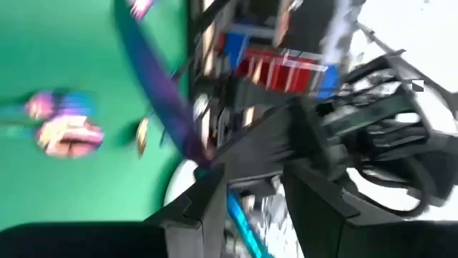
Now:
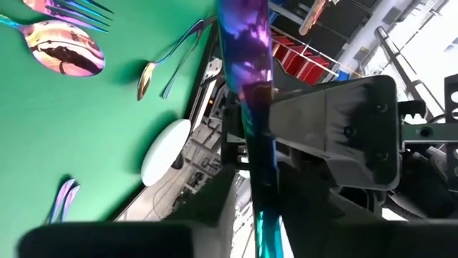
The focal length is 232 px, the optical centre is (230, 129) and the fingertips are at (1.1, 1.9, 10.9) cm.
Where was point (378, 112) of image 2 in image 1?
[307, 122]
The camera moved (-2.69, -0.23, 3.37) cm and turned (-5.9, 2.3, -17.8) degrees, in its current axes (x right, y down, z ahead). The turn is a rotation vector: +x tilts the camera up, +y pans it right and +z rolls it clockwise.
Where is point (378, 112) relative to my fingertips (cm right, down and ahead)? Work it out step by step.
In image 1: (307, 122)
Lens distortion: small
With the camera's turn undone = (307, 122) rotated by (5.9, -2.3, 17.8) degrees = (299, 121)
Disparity in x = 299 - 378 = -79 px
Pixels from centre = 299 - 230 = 69 px
Depth = (focal length · move right - pixels from centre · move ahead) / disparity = (232 · (-2.69) - 69 · 3.37) / (-79) = (-624.08 - 232.53) / (-79) = -856.61 / (-79) = 10.8 cm
Right of the camera = (x - centre x) · depth / focal length = (378 - 230) · 10.8 / 232 = 6.9 cm
Down from the camera = (y - centre y) · depth / focal length = (112 - 129) · 10.8 / 232 = -0.8 cm
Offset = (right, down, depth) - fingertips = (6.9, -0.8, 10.8) - (1.1, 1.9, 10.9) = (5.8, -2.7, -0.1) cm
Between the fingers? no
